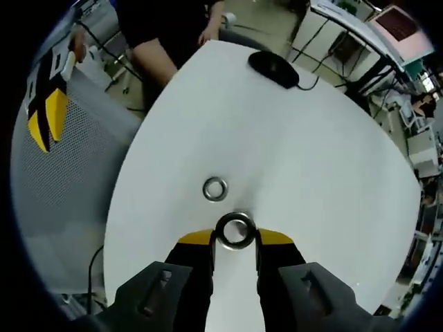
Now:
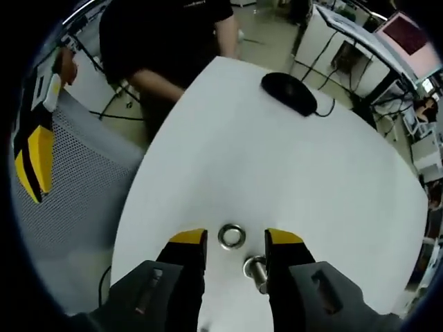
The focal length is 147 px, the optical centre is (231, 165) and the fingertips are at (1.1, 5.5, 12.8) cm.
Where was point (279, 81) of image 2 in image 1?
[264, 59]
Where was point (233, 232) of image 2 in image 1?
[217, 185]
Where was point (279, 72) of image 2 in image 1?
[265, 51]
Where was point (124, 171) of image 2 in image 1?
[119, 144]
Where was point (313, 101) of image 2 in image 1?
[296, 75]
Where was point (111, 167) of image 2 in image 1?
[109, 138]
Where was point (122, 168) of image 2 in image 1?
[118, 141]
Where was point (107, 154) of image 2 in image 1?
[107, 125]
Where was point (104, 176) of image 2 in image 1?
[102, 148]
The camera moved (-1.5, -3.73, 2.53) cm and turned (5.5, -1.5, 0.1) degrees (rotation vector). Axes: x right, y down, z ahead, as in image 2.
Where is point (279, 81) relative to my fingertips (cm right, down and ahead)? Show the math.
Match in image 1: (264, 59)
Lens distortion: too large to triangulate
Depth by eye ≈ 21.9 cm
Right of the camera ≈ 8.5 cm
Down from the camera ≈ -14.9 cm
From the fingertips = (right, down, depth) - fingertips = (8.5, -14.9, 21.9) - (1.1, 5.5, 12.8) = (7.4, -20.4, 9.1) cm
Is that point where the fingertips would close? no
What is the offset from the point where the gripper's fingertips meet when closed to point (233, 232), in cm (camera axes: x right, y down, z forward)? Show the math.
Match in image 1: (217, 185)
Lens distortion: too large to triangulate
Depth by eye ≈ 18.1 cm
Right of the camera ≈ 0.3 cm
Down from the camera ≈ 8.9 cm
From the fingertips = (right, down, depth) - fingertips = (0.3, 8.9, 18.1) - (1.1, 5.5, 12.8) = (-0.8, 3.4, 5.3) cm
Is that point where the fingertips would close? no
